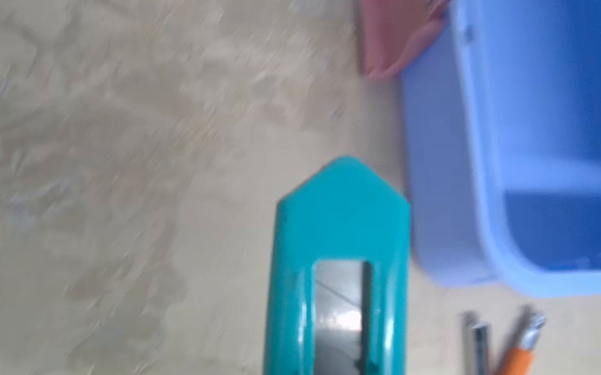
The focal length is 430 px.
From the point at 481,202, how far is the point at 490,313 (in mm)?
97

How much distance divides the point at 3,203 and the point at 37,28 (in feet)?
0.259

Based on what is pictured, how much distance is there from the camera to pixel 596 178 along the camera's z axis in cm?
25.6

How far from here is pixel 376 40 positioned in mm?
237

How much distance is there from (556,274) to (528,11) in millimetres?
195

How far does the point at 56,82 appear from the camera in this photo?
211 millimetres

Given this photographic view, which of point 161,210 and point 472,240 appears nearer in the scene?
point 472,240

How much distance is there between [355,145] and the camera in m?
0.233

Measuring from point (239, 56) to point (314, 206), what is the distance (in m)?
0.178

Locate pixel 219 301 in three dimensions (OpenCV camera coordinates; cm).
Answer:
(-3.7, 5.0, 19.5)

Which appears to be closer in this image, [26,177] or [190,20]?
[26,177]

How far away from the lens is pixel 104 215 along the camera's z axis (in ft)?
0.648

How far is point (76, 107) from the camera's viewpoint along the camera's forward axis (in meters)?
0.210

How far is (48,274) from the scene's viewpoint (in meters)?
0.186

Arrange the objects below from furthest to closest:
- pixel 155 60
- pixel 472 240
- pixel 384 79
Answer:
1. pixel 384 79
2. pixel 155 60
3. pixel 472 240

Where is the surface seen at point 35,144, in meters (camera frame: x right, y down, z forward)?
(-0.116, -0.016, 0.201)

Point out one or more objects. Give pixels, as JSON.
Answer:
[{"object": "teal plastic utility knife", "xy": [337, 342]}]

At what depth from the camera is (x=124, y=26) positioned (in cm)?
22.6
